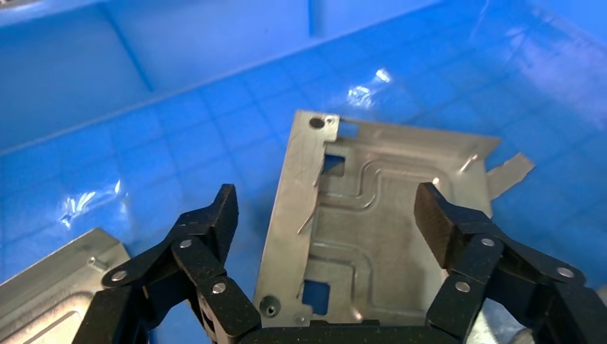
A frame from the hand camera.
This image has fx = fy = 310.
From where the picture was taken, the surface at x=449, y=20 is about 353mm away.
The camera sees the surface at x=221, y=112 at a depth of 281mm.
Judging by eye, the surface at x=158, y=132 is 270mm from the camera.
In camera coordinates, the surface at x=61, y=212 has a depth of 230mm.
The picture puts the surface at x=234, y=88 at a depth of 297mm.
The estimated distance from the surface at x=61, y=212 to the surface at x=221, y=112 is 145mm.
